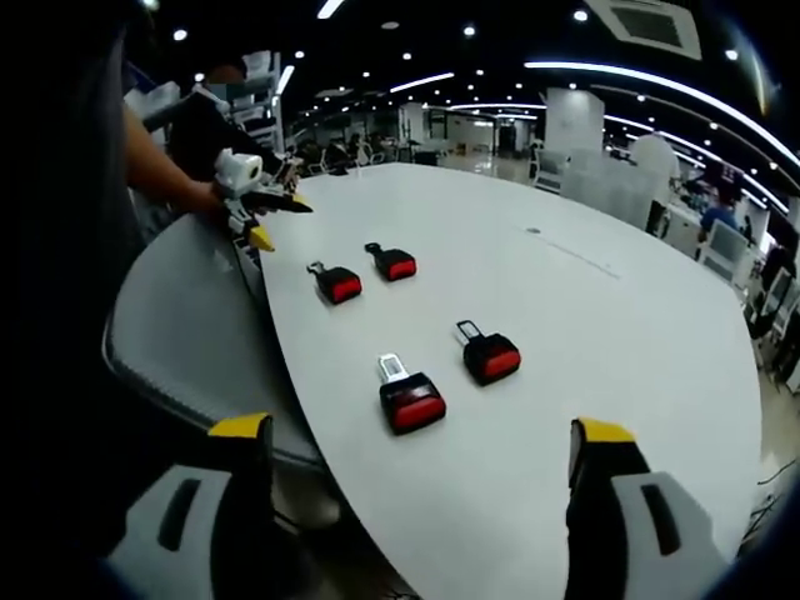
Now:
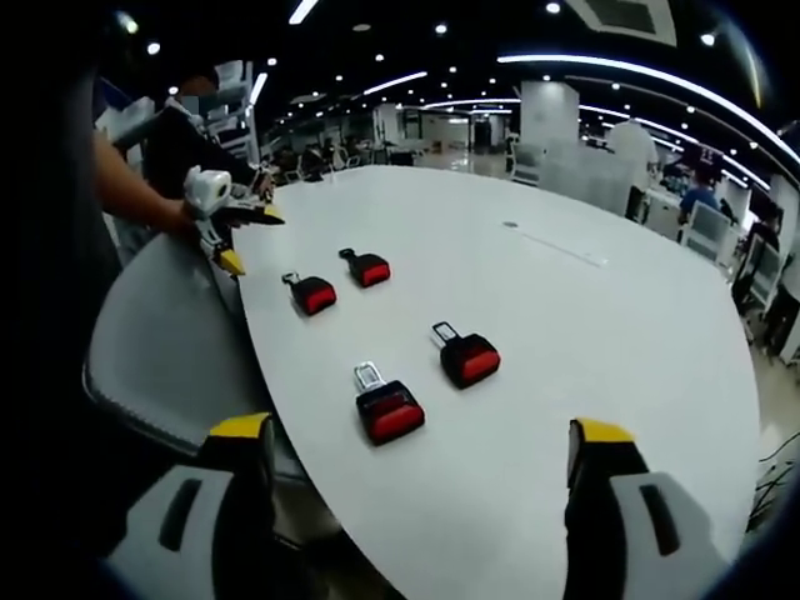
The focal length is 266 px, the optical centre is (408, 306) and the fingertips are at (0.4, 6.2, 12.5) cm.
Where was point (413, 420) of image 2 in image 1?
[435, 412]
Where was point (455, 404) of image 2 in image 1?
[476, 400]
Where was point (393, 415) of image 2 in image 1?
[415, 406]
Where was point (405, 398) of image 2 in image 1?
[428, 390]
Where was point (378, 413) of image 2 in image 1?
[400, 403]
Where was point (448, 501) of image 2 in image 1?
[463, 495]
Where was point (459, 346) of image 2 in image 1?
[482, 345]
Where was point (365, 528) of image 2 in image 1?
[379, 517]
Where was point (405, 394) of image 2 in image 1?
[429, 386]
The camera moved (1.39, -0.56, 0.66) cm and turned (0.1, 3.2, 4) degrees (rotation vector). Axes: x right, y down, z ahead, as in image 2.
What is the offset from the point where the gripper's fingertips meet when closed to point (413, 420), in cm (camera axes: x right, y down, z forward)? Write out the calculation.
In image 1: (435, 412)
Lens distortion: too large to triangulate
Depth ≈ 20.9 cm
Right of the camera ≈ 0.4 cm
Down from the camera ≈ 9.6 cm
Offset = (right, down, depth) - fingertips = (0.4, 9.6, 20.9) - (0.4, 6.2, 12.5) = (0.0, 3.4, 8.4) cm
Between the fingers? no
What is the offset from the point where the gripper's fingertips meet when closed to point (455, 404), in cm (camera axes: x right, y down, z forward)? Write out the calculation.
In image 1: (476, 400)
Lens distortion: too large to triangulate
Depth ≈ 23.6 cm
Right of the camera ≈ 4.4 cm
Down from the camera ≈ 9.3 cm
Offset = (right, down, depth) - fingertips = (4.4, 9.3, 23.6) - (0.4, 6.2, 12.5) = (4.0, 3.1, 11.1) cm
Between the fingers? no
